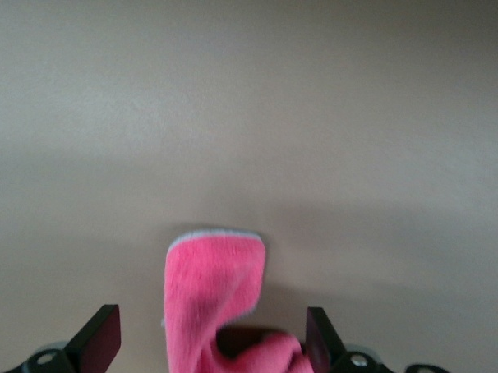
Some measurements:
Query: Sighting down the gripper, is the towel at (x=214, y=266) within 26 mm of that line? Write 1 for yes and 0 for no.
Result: 1
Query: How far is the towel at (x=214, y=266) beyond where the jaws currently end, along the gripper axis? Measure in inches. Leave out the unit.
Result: 1.8
